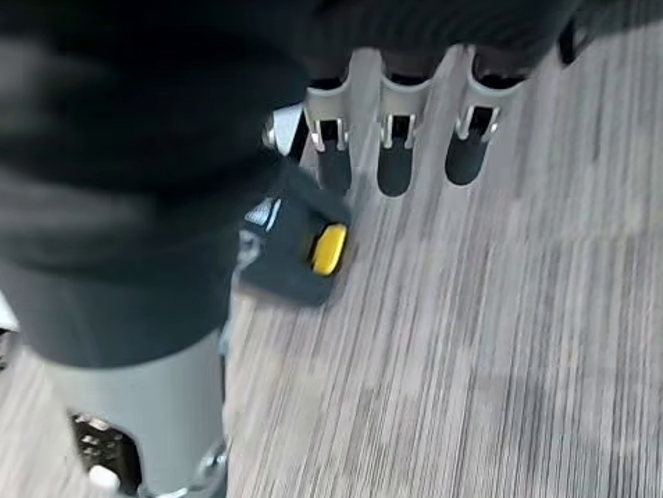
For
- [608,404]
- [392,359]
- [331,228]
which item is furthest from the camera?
[331,228]

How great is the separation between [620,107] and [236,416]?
0.86 m

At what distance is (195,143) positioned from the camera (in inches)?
1.88

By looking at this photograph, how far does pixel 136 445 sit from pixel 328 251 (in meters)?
0.85

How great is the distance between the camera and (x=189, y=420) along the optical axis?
2.49 inches

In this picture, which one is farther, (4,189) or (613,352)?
(613,352)

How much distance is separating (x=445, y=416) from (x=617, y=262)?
30.6 cm

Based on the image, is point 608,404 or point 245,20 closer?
point 245,20

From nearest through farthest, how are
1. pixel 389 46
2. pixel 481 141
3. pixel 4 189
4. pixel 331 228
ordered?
pixel 4 189 < pixel 389 46 < pixel 481 141 < pixel 331 228

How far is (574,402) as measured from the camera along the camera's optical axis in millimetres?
544

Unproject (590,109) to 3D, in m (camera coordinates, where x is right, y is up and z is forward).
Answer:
(0.387, 0.208, 0.694)

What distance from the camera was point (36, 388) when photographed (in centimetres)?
164.4

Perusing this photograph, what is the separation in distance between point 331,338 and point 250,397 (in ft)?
0.76

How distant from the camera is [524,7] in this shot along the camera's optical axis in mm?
66

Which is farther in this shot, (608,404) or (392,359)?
(392,359)

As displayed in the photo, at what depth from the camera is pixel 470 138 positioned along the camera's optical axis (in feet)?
0.51

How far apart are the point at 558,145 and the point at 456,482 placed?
1.701 feet

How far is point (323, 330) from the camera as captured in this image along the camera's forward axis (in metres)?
0.84

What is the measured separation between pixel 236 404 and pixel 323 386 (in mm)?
240

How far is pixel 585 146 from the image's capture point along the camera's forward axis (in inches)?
26.57

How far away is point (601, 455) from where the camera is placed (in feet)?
1.66

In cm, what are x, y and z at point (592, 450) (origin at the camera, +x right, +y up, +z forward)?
(30.4, -23.5, 51.3)

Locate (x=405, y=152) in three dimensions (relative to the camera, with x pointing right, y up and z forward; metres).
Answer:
(0.028, 0.036, 0.170)
